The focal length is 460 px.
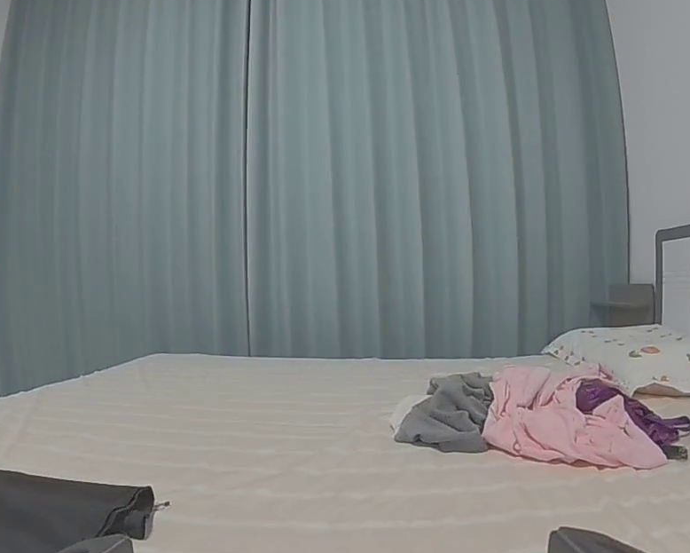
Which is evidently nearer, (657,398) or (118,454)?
(118,454)

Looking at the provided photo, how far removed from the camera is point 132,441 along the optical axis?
725mm

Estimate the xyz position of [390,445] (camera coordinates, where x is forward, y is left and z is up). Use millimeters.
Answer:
(723, -76, -274)

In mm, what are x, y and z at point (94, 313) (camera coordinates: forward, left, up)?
(2156, 1273, -174)

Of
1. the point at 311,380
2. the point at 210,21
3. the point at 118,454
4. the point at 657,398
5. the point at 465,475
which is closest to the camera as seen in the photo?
the point at 465,475

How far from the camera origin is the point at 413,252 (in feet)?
6.33

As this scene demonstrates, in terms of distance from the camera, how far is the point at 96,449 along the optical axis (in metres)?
0.67

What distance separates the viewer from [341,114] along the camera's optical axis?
1.98 meters

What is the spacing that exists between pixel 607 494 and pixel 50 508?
0.67 metres

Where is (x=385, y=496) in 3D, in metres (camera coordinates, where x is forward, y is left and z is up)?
(0.535, -0.052, -0.272)

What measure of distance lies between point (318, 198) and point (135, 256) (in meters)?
0.94

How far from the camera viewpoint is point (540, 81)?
1860 mm

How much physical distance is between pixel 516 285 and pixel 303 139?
1107mm

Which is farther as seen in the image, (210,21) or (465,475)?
(210,21)

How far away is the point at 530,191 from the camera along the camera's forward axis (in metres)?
1.87

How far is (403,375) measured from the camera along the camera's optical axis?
1.31 m

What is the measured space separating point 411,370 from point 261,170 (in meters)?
1.14

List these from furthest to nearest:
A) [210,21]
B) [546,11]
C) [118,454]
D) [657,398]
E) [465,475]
[210,21] > [546,11] > [657,398] > [118,454] > [465,475]

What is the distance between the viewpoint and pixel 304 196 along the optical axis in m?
2.00

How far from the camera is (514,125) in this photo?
73.79 inches

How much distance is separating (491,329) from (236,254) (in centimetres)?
116.0

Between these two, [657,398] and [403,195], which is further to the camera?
[403,195]

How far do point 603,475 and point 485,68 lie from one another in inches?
70.79
